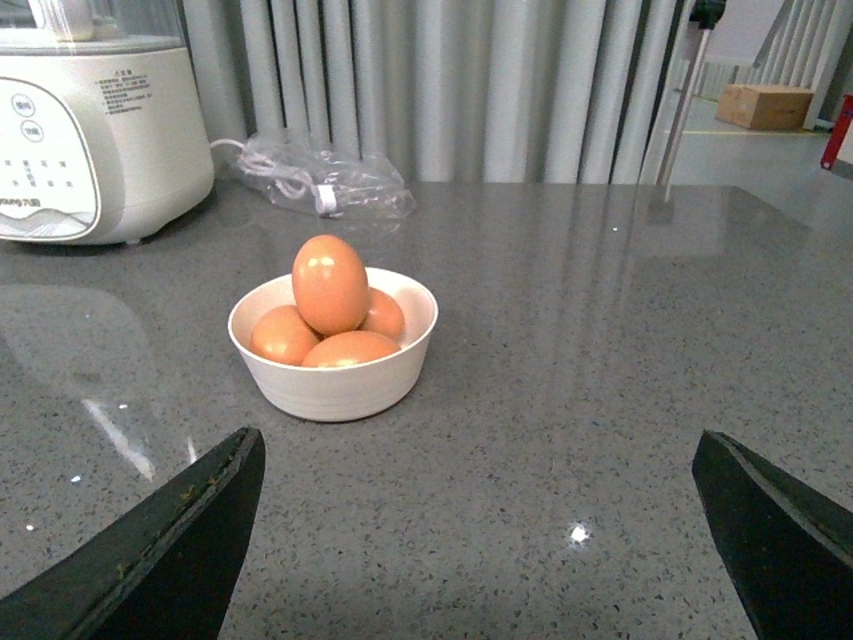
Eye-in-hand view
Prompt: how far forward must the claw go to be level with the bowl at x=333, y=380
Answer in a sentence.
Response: Looking down the gripper's axis, the fingertips are behind the bowl at x=333, y=380 by 13.9cm.

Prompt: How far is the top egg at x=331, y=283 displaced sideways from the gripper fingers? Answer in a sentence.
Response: The lateral move that lines the hand up with the top egg at x=331, y=283 is 6.1cm left.

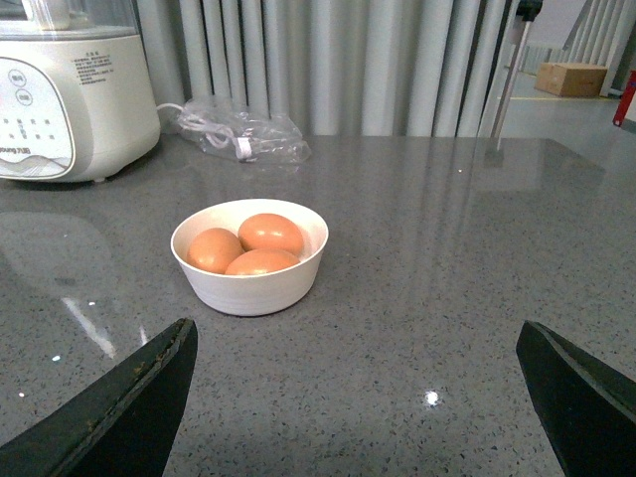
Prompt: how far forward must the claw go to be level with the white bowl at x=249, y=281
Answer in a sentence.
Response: Looking down the gripper's axis, the fingertips are behind the white bowl at x=249, y=281 by 13.6cm.

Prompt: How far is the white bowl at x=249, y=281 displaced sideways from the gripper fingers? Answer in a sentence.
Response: The lateral move that lines the hand up with the white bowl at x=249, y=281 is 5.3cm left.

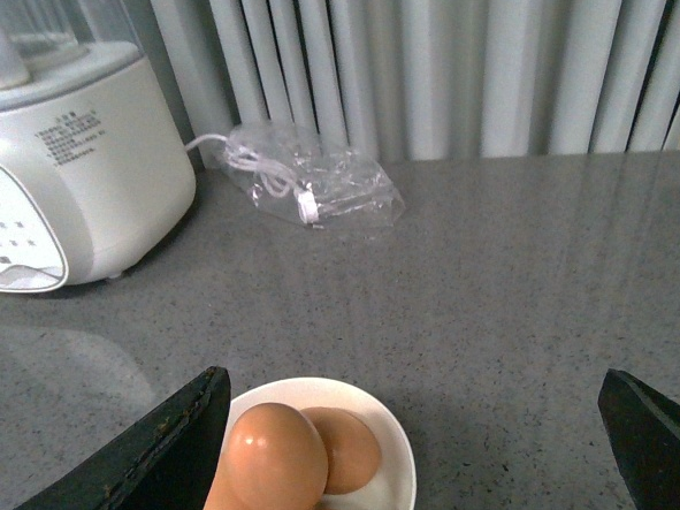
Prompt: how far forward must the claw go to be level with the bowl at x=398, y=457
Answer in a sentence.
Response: Looking down the gripper's axis, the fingertips are behind the bowl at x=398, y=457 by 7.4cm.

